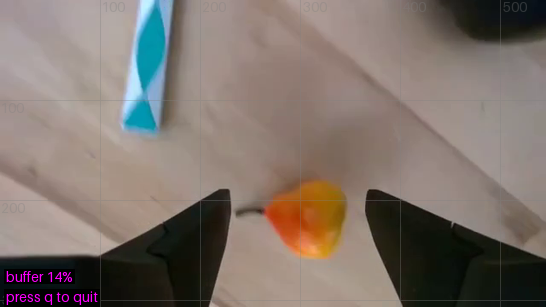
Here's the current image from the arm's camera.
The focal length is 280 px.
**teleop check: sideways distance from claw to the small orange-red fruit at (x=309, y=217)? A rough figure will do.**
right by 3 mm

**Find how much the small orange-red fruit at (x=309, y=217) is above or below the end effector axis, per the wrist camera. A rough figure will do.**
down by 4 mm

